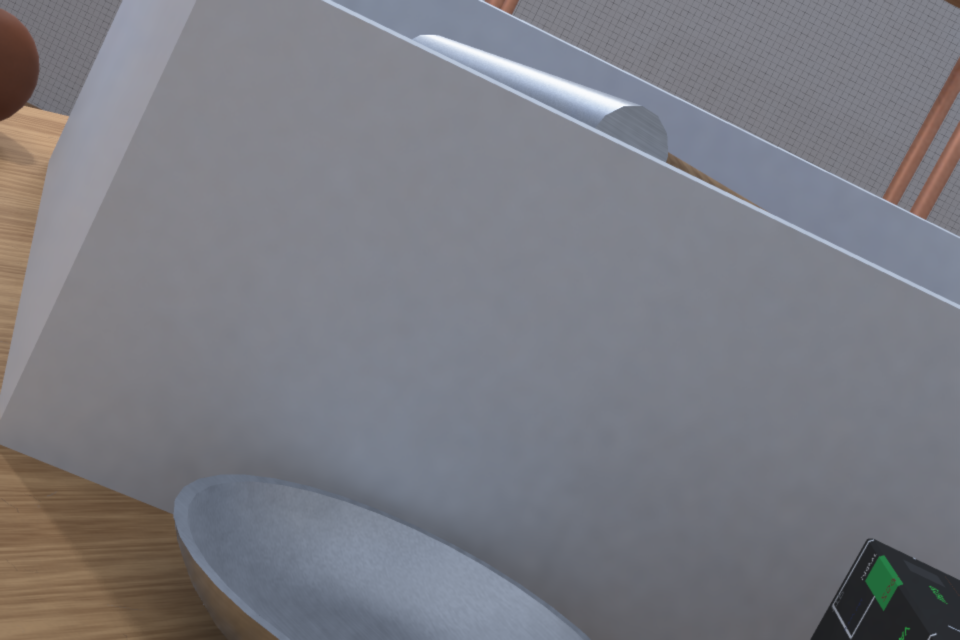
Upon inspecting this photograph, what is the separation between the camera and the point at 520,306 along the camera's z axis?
0.468 m

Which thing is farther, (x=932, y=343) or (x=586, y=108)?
(x=586, y=108)

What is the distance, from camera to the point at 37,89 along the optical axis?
167.06 inches

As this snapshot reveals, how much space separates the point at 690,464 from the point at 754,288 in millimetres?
45

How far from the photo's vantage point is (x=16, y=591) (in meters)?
0.391

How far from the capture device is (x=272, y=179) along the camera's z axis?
45.1cm

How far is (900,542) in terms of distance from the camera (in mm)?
500

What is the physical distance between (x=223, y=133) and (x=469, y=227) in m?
0.059

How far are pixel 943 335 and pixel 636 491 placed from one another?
0.081 m

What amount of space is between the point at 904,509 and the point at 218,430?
166 millimetres

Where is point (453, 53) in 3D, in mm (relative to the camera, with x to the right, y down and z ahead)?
(-8, -78, 604)

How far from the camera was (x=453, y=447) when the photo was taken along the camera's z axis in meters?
0.475

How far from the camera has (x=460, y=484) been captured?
478mm

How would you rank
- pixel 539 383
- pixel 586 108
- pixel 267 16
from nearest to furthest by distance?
pixel 267 16, pixel 539 383, pixel 586 108

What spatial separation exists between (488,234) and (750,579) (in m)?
0.109

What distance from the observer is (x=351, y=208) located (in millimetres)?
456

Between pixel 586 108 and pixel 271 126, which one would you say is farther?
pixel 586 108

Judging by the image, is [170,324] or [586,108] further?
[586,108]

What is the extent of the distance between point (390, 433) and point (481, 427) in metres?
0.021

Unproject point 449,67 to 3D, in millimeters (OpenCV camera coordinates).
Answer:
(-7, -55, 450)

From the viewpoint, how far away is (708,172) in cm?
77.2

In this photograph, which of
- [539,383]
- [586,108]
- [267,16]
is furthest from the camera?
[586,108]

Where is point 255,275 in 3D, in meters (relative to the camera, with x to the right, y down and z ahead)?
(-0.050, -0.010, 0.457)
